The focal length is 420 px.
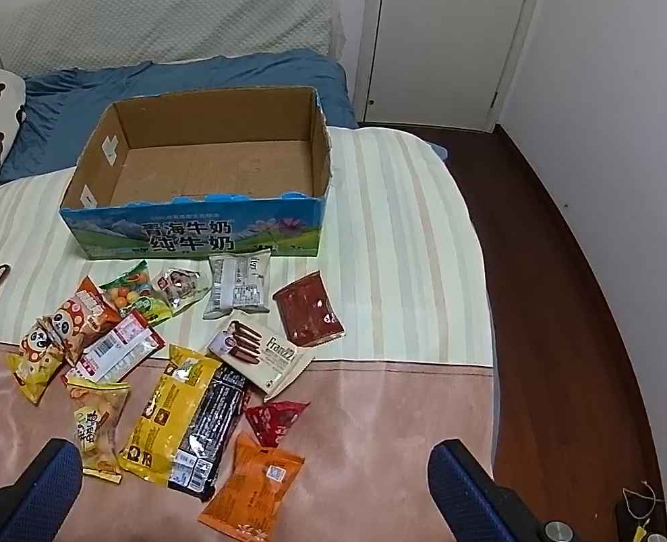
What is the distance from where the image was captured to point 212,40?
1.620 m

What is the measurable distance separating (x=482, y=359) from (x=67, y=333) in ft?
1.791

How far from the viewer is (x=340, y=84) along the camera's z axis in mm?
1572

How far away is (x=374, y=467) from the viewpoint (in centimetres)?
43.3

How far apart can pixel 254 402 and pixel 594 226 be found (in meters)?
1.934

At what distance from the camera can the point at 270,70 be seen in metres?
1.574

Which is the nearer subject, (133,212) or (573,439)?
(133,212)

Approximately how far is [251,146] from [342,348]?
0.403 metres

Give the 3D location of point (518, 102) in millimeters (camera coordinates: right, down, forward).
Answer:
(1140, -1012, 2173)

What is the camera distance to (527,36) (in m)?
1.906

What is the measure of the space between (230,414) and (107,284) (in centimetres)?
26.2

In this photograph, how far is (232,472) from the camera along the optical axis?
0.415 m

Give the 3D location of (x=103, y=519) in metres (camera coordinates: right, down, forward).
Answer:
(-0.251, 0.280, 0.354)

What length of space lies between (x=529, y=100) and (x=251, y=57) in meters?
1.538

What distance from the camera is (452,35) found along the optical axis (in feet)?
6.284

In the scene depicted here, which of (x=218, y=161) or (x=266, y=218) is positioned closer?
(x=266, y=218)

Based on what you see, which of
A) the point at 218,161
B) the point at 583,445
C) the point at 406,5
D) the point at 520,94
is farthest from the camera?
the point at 520,94

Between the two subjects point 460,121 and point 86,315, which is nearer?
point 86,315

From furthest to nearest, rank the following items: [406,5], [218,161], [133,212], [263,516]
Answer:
1. [406,5]
2. [218,161]
3. [133,212]
4. [263,516]

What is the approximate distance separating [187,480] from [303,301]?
0.863 feet

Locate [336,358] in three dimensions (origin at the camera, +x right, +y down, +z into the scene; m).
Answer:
(0.004, 0.104, 0.494)

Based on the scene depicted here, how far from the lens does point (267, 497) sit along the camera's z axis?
392 mm

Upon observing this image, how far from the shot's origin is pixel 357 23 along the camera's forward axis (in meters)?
1.791
